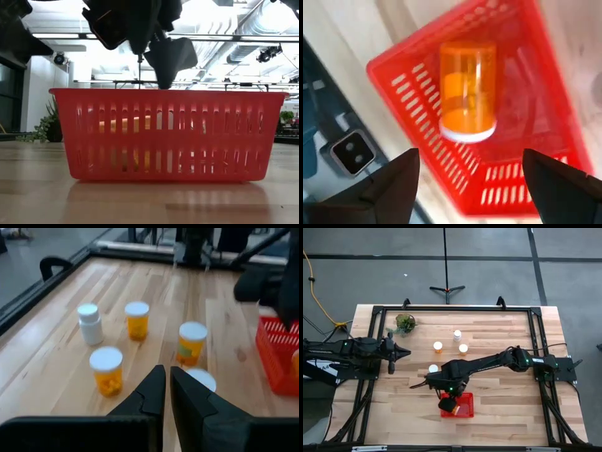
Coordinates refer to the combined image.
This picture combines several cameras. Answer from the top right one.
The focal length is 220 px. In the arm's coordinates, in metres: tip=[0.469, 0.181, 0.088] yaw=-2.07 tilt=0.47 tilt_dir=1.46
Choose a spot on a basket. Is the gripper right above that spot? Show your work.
Basket: pixel (436, 143)
Where the gripper would land: (510, 94)
Offset right in the image: about -0.049 m
Offset up in the image: about -0.038 m
Image right, in the arm's axes = (cos(yaw), sin(yaw)) = (cos(-2.07), sin(-2.07)) = (-0.479, -0.878)
Image up, in the arm's axes = (-sin(yaw), cos(yaw)) = (0.878, -0.479)
Move = offset right * image right + offset up * image up = -0.049 * (-0.479, -0.878) + (-0.038) * (0.878, -0.479) = (-0.010, 0.061) m
Goal = tip + move = (0.469, 0.181) + (-0.010, 0.061) = (0.459, 0.242) m
Distance to move = sqrt((-0.010)^2 + 0.061^2) = 0.062 m
Lined up (within 0.02 m)? 0.062 >= 0.02, so no
